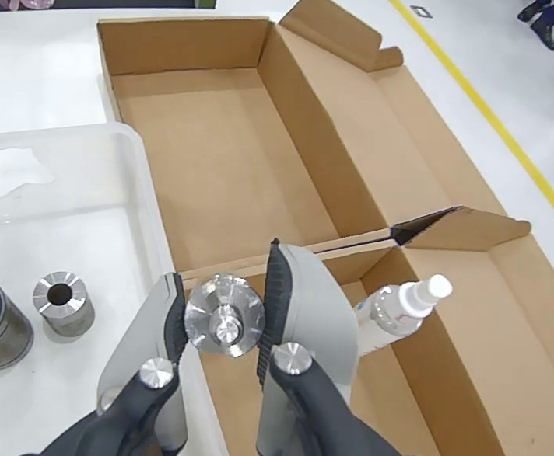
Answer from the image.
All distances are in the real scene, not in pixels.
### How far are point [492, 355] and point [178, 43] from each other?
48.1cm.

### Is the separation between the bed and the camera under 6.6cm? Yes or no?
No bed in view.

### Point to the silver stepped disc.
[225, 324]

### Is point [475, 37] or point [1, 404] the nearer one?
Point [1, 404].

